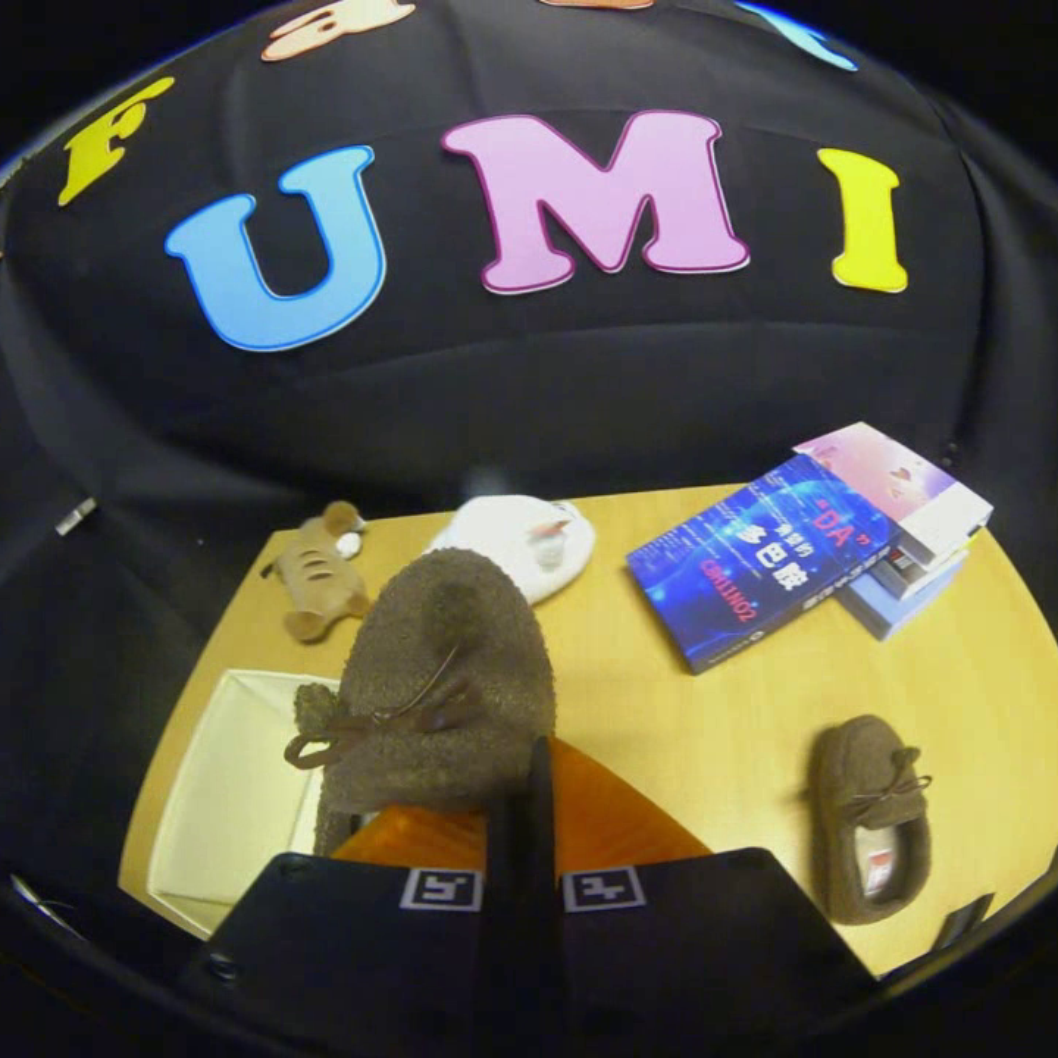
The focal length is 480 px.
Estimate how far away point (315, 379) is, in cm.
63.4
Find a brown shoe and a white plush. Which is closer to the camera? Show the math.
Brown shoe: pixel (872, 803), depth: about 23.9 cm
White plush: pixel (492, 526), depth: about 49.8 cm
Depths: 23.9 < 49.8
Answer: brown shoe
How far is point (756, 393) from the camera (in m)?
0.65
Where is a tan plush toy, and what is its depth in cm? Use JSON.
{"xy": [322, 582], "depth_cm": 57.4}
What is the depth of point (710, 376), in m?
0.63
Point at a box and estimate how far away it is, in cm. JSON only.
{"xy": [754, 560], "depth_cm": 46.0}
